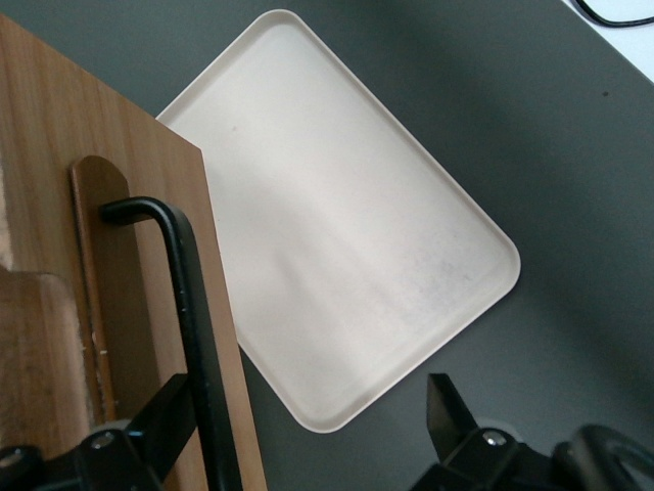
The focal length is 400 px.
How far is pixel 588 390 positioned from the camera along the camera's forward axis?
0.353 metres

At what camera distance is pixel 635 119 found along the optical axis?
35.7cm

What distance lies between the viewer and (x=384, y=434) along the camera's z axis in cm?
38.5

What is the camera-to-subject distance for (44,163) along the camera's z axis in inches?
5.46

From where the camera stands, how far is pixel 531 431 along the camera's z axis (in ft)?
1.180

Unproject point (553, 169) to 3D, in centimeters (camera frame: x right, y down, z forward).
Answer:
(20.9, -7.2, 36.8)

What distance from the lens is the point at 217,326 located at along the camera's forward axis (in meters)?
0.223

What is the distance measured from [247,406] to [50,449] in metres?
0.116

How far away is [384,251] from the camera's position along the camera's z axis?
39.5 centimetres

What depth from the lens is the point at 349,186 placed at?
406mm

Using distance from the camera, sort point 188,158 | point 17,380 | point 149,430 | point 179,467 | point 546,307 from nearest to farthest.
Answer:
point 149,430, point 17,380, point 179,467, point 188,158, point 546,307

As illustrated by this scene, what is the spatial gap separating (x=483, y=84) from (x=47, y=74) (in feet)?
1.185

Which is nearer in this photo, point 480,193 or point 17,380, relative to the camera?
point 17,380

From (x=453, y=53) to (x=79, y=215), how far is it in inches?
14.75

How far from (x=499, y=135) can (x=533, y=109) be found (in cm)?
4.0

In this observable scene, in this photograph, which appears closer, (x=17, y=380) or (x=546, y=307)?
(x=17, y=380)

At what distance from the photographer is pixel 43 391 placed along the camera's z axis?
0.131m

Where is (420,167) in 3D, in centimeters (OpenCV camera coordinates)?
(8.8, -7.8, 39.2)

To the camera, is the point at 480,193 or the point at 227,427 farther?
the point at 480,193

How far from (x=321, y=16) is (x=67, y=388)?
16.57 inches

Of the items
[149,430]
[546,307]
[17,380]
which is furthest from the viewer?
[546,307]

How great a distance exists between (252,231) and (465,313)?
23.2cm

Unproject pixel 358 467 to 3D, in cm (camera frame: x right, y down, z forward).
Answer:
(2.6, 22.0, 38.8)
